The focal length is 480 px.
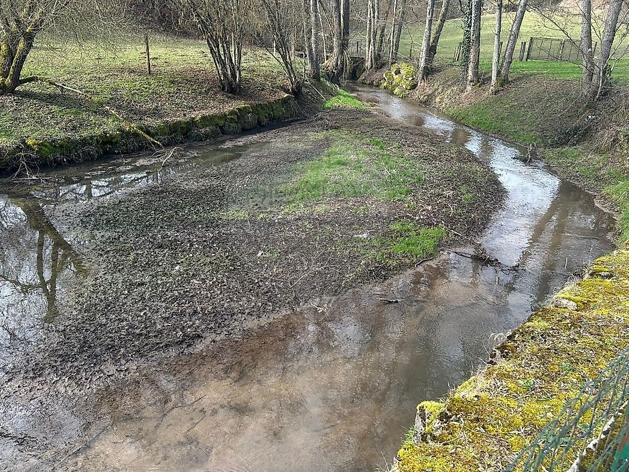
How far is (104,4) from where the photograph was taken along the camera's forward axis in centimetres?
1650

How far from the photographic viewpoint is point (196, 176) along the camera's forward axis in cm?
1277

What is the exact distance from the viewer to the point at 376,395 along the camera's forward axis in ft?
18.7

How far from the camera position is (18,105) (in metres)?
14.1

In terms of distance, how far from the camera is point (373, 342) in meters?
6.62

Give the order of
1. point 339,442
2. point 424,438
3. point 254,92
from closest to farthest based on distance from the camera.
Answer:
point 424,438, point 339,442, point 254,92

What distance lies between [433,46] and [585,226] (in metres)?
19.9

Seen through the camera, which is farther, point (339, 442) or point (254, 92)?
point (254, 92)

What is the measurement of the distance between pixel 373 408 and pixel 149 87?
15554mm

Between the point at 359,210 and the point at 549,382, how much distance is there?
6649mm

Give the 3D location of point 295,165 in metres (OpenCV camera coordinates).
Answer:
(-0.56, -2.02, 13.77)

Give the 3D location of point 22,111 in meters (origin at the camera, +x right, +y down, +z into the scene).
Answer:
(-8.44, -3.59, 13.81)

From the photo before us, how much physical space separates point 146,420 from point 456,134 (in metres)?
16.4

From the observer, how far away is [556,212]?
11.3 m

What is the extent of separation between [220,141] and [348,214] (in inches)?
305

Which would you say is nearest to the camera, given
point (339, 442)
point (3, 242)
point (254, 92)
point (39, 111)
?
point (339, 442)

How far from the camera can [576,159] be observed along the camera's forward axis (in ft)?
48.3

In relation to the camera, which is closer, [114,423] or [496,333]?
[114,423]

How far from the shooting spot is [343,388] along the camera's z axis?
5.78 m

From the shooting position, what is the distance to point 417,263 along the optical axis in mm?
8582

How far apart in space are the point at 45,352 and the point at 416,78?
25249 millimetres

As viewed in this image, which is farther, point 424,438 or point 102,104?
point 102,104

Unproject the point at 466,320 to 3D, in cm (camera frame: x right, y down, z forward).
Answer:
(225, 124, 717)
